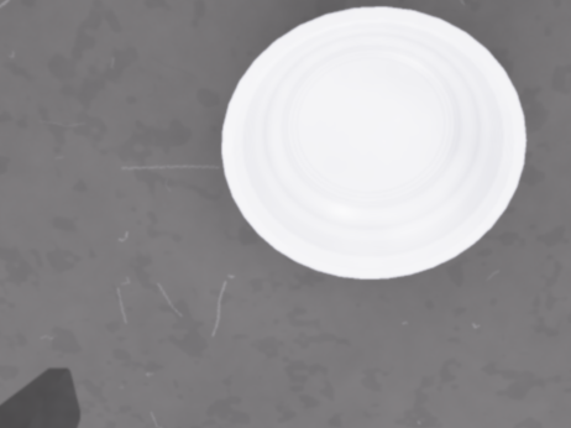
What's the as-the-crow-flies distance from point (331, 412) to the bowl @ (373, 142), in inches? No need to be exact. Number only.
5
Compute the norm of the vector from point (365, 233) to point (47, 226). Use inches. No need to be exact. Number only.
4
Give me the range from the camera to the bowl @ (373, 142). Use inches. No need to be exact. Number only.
8
